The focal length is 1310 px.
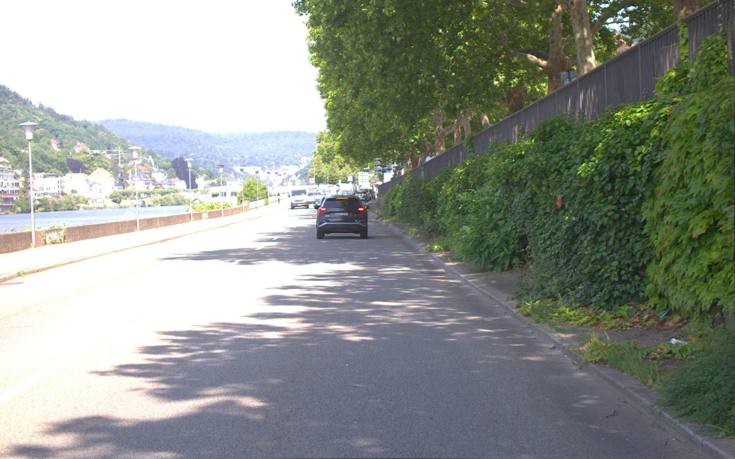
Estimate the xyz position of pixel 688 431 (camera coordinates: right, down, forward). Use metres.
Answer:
(1.89, 1.20, 7.66)

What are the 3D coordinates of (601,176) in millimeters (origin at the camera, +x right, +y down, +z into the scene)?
(2495, -505, 13872)

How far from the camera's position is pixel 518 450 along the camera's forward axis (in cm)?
727

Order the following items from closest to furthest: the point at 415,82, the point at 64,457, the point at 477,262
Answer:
the point at 64,457 < the point at 477,262 < the point at 415,82

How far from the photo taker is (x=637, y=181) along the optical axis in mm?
13236

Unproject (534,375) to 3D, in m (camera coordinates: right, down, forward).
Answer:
(1.30, 1.14, 10.02)

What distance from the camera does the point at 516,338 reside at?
12178 millimetres

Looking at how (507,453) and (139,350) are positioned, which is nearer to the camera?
(507,453)

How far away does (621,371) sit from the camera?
9.80m

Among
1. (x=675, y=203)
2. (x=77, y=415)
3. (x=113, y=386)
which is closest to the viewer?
(x=77, y=415)

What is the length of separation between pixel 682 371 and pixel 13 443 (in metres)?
4.08

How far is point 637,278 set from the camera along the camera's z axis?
44.5ft

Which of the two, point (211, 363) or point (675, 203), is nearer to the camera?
point (211, 363)

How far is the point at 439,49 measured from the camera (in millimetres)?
45741

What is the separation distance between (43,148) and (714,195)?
32921 millimetres

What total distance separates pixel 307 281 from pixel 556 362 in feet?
31.4

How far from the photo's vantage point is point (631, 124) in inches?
513

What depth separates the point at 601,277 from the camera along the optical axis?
14.0 m

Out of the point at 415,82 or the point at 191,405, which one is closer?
the point at 191,405

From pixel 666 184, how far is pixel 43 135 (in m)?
31.7

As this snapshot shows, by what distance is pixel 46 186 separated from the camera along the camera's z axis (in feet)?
137

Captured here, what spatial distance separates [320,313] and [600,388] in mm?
5679

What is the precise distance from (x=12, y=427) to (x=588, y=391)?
393 cm
